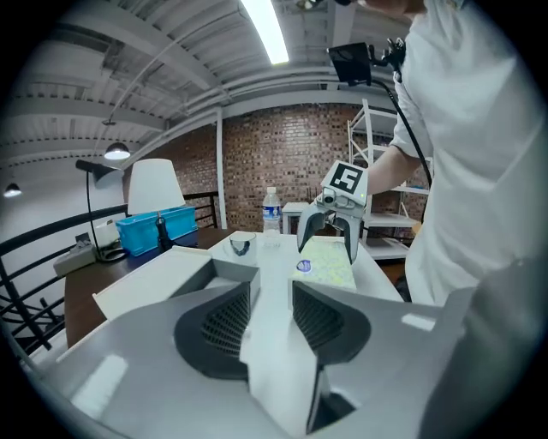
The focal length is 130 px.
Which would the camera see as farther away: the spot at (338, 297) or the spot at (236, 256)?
the spot at (236, 256)
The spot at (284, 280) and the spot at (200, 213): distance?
about 272.6cm
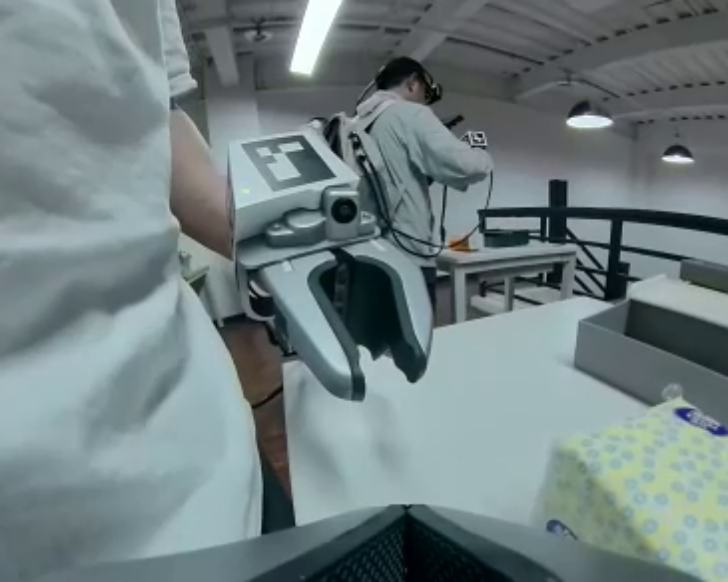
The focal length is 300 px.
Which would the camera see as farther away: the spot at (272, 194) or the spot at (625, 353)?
the spot at (625, 353)
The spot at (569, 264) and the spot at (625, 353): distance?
about 151.3cm
